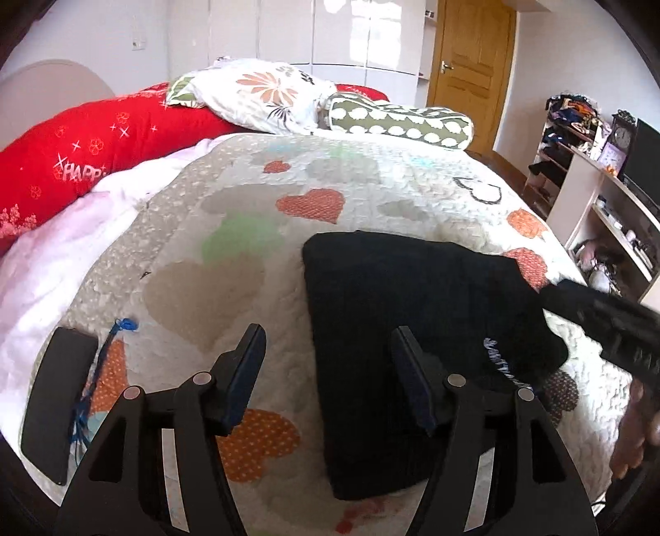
Which one is closer to the lens, pixel (178, 205) or the black pants at (413, 313), in this image? Answer: The black pants at (413, 313)
Which one is closer to the lens, pixel (383, 323) or pixel (423, 476), in this image? Answer: Pixel (423, 476)
Which one is closer to the lens, pixel (265, 286) or pixel (506, 145), in this image? Answer: Pixel (265, 286)
Which one is closer to the lens, pixel (453, 92) or pixel (537, 186), in this image? Answer: Pixel (537, 186)
